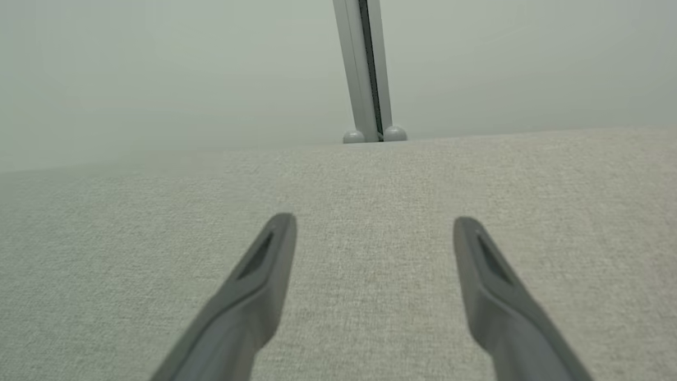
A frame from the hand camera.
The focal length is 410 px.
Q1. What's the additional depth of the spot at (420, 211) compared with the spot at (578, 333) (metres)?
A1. ~0.101 m

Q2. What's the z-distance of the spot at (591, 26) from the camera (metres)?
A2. ~0.535 m

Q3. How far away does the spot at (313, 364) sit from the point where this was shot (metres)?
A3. ~0.189 m

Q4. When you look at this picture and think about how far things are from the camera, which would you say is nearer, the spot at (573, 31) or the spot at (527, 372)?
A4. the spot at (527, 372)

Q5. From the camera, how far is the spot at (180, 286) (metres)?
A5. ~0.253 m

